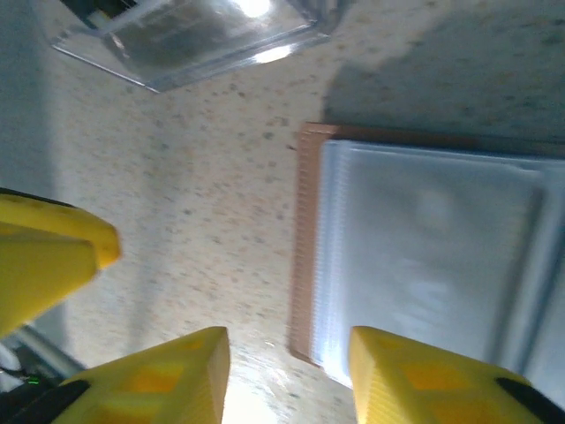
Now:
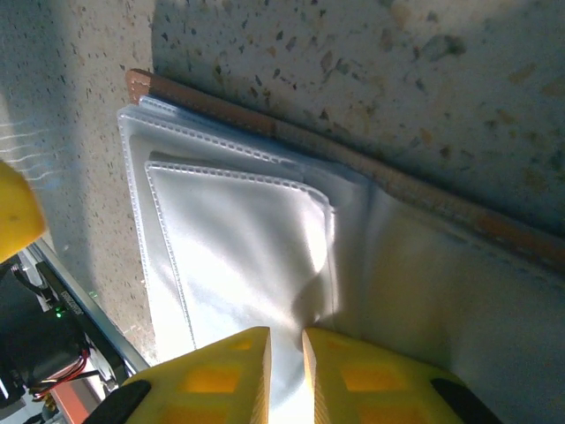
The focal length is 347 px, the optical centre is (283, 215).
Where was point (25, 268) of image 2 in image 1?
[1, 358]
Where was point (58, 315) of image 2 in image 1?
[35, 383]
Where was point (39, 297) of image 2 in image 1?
[15, 377]
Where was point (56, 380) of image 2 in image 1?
out of view
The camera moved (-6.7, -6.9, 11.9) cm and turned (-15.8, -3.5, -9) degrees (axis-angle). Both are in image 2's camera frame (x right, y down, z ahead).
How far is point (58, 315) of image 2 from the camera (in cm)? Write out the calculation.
In image 1: (35, 383)
Lens distortion: small
Corrected for the turn = (35, 383) rotated by (15.8, 3.5, 9) degrees = (68, 239)
Parallax in y = 239 - 315 = -76 px
Pixels from centre = 239 - 215 = 24 px
Depth = (focal length * move down - pixels from centre * move ahead) / parallax = (347 * (-6.9) - 24 * 11.9) / (-76) = (-2394.3 - 285.6) / (-76) = -2679.9 / (-76) = 35.3 cm
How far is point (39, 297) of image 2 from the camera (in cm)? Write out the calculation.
In image 1: (15, 377)
Lens distortion: small
Corrected for the turn = (15, 377) rotated by (15.8, 3.5, 9) degrees = (51, 231)
Parallax in y = 231 - 297 = -66 px
Pixels from centre = 231 - 215 = 16 px
Depth = (focal length * move down - pixels from centre * move ahead) / parallax = (347 * (-6.9) - 16 * 11.9) / (-66) = (-2394.3 - 190.4) / (-66) = -2584.7 / (-66) = 39.2 cm
